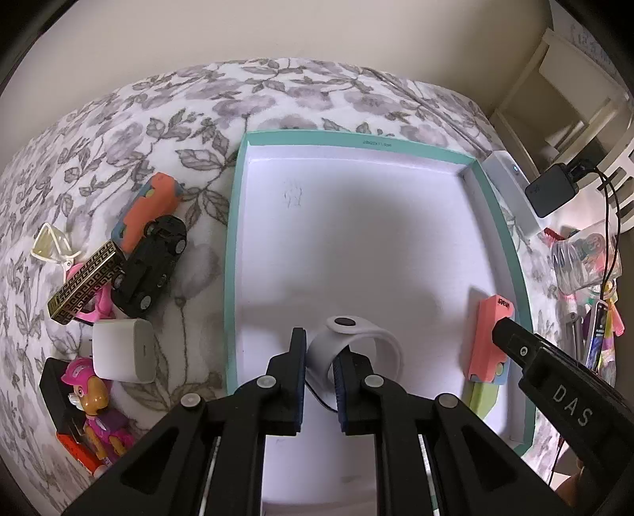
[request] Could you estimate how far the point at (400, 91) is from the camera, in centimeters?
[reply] 27.3 centimeters
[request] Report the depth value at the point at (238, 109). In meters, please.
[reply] 0.219 meters
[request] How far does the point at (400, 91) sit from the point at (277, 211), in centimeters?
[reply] 28.7 centimeters
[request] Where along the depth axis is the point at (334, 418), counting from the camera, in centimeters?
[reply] 13.6 centimeters
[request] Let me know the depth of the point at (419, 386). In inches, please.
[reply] 5.8 inches
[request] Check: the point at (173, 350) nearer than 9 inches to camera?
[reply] yes
